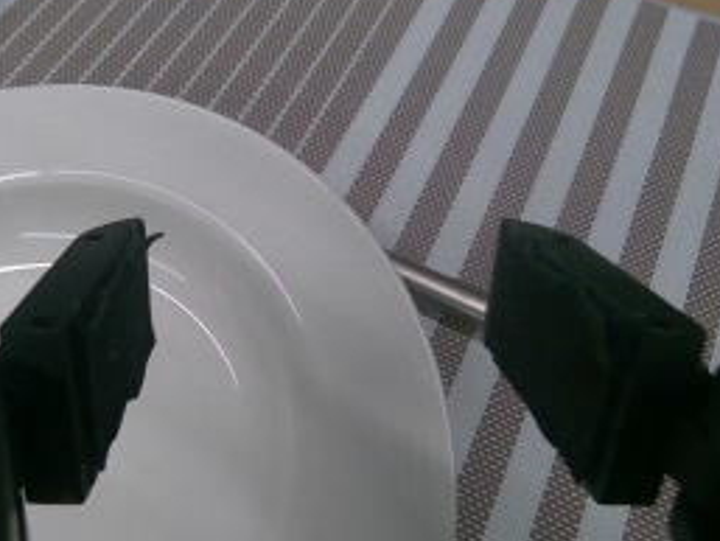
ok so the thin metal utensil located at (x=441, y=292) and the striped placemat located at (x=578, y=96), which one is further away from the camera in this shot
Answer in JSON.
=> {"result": "striped placemat"}
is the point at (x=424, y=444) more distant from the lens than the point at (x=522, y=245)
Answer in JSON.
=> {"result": true}
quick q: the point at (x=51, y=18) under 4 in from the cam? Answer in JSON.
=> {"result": false}
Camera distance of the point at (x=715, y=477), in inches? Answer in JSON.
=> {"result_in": 2.8}
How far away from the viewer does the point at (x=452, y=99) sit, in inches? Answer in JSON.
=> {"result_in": 9.4}
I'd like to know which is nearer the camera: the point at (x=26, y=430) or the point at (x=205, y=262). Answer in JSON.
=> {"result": "point at (x=26, y=430)"}
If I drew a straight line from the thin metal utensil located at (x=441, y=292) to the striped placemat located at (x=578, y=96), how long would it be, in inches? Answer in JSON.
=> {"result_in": 4.1}
